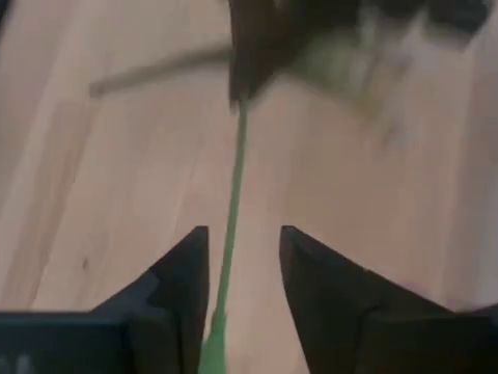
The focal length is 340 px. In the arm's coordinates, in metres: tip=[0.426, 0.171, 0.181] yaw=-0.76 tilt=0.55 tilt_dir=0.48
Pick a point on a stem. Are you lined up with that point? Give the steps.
Stem: pixel (234, 197)
Going straight down, the gripper lands at: (175, 240)
Gap right in the picture ≈ 0.052 m
Gap up in the picture ≈ 0.038 m
Picture right, in the arm's axes = (cos(yaw), sin(yaw)) = (cos(-0.76), sin(-0.76)) = (0.725, -0.689)
Picture up, in the arm's axes = (-sin(yaw), cos(yaw)) = (0.689, 0.725)
Move = gap right × picture right + gap up × picture up = 0.052 × (0.725, -0.689) + 0.038 × (0.689, 0.725) = (0.064, -0.008) m
Target = tip + move = (0.426, 0.171) + (0.064, -0.008) = (0.490, 0.163) m
Distance to move = √(0.064² + (-0.008)²) = 0.064 m
Lined up (within 0.02 m)? 0.064 ≥ 0.02, so no
